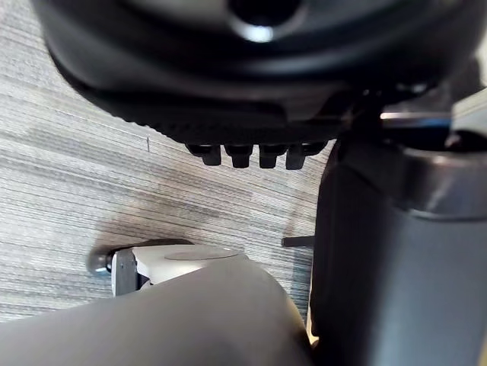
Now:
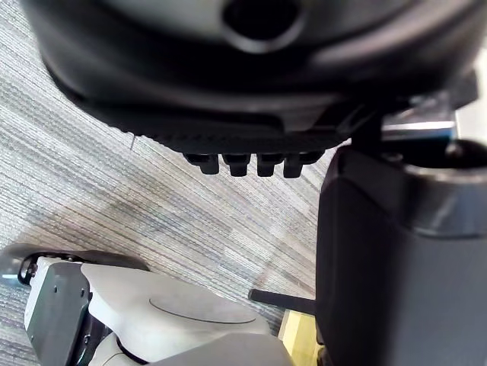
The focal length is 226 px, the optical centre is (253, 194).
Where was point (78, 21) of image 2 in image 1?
moved
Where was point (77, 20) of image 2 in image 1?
moved
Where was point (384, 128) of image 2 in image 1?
moved
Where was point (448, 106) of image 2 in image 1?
moved
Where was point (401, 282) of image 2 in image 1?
moved
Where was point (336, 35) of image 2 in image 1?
on the gripper
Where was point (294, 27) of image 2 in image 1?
on the gripper
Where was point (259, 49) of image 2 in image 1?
moved
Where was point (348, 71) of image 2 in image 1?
on the gripper
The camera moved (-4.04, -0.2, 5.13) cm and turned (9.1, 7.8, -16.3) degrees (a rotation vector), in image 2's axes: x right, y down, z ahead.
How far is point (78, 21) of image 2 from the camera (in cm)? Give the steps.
Match in image 1: it moved, so can't triangulate
Estimated depth ≈ 3.9 cm
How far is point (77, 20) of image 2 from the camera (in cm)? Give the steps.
Match in image 1: it moved, so can't triangulate
Estimated depth ≈ 3.9 cm
